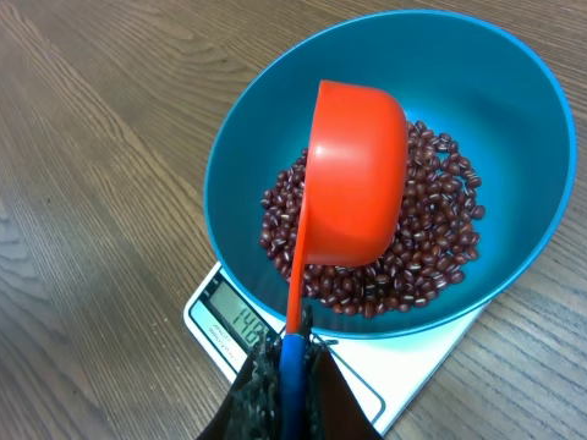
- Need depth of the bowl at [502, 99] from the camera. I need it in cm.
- 19.4 cm
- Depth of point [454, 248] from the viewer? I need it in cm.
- 20.5 cm
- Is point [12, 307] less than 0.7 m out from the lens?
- yes
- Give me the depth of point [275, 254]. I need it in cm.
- 22.5 cm
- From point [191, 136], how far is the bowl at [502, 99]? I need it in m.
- 0.277 m
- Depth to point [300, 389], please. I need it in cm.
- 7.3 cm
